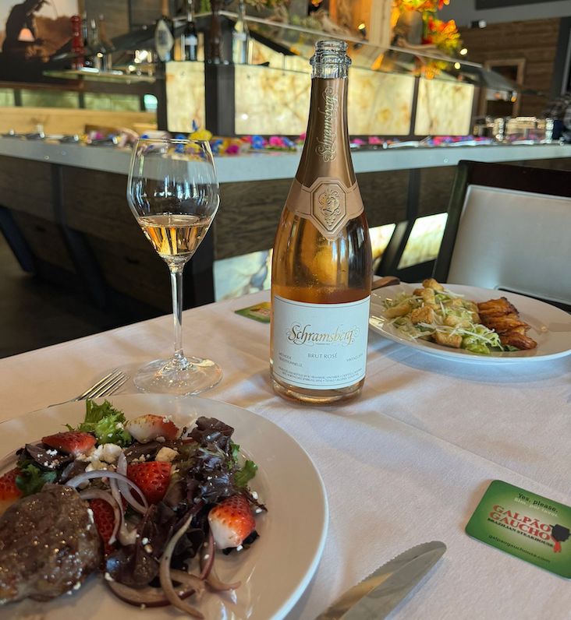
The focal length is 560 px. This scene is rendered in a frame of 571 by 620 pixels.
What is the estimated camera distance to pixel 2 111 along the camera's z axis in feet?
18.7

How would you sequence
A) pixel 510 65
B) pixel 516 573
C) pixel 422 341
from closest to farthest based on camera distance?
1. pixel 516 573
2. pixel 422 341
3. pixel 510 65

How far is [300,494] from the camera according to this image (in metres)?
0.43

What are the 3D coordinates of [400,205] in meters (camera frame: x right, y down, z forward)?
(0.65, -0.59, 3.13)

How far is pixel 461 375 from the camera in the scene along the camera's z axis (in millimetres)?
740

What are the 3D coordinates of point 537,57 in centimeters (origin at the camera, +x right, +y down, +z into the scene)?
(404, -405, 891)

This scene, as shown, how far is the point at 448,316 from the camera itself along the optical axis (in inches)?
31.4

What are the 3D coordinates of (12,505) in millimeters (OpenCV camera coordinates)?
(-177, 127, 360)

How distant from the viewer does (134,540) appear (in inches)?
14.6

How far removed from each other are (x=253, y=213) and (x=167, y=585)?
2.01m

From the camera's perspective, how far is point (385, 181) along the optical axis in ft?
9.73

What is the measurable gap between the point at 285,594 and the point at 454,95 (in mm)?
5118

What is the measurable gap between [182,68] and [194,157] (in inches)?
121

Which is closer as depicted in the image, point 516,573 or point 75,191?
point 516,573

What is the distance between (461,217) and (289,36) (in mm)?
2598

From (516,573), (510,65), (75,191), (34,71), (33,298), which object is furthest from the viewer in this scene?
(510,65)

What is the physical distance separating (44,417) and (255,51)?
3.51 m

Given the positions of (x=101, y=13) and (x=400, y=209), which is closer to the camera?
(x=400, y=209)

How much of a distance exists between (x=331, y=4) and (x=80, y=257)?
323cm

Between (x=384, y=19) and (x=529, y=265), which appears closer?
(x=529, y=265)

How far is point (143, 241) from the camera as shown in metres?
2.40

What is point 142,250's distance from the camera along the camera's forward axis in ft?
8.17

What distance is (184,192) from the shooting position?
686mm
